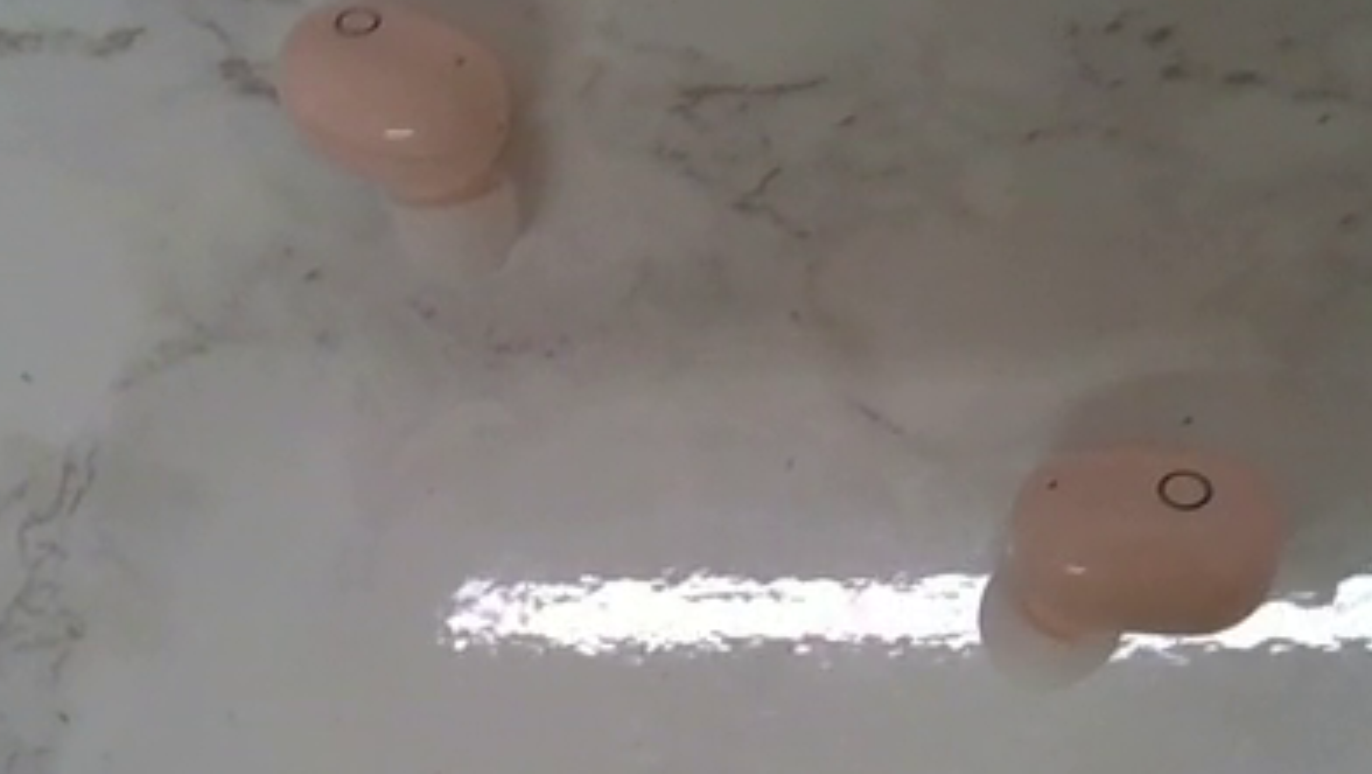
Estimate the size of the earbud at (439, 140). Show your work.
Physical size: about 2.6 cm
Edge pixels: (315, 11), (519, 223)
Size in pixels = sqrt((519 - 315)^2 + (223 - 11)^2) = 294 px
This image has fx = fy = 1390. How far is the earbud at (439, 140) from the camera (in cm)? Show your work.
Depth = focal length * physical size / size in pixels = 1390 * 2.6 / 294 = 12.3 cm
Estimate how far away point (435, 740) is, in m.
0.163
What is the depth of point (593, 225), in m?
0.131
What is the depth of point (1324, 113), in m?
0.105
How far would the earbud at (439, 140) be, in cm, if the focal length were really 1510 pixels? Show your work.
Depth = focal length * physical size / size in pixels = 1510 * 2.6 / 294 = 13.4 cm
